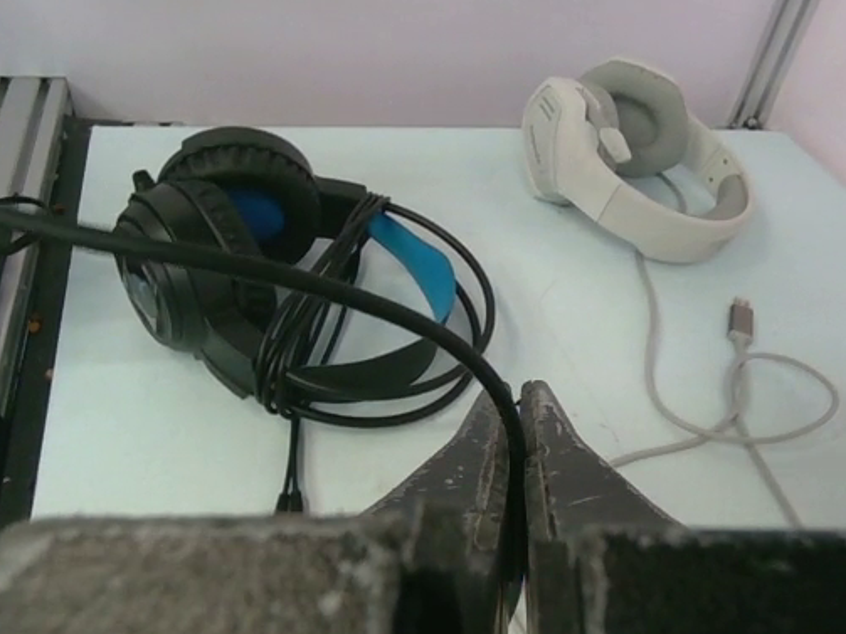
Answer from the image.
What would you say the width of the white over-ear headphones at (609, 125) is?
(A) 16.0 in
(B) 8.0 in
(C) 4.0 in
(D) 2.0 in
B
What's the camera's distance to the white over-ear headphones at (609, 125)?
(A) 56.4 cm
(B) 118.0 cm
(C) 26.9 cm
A
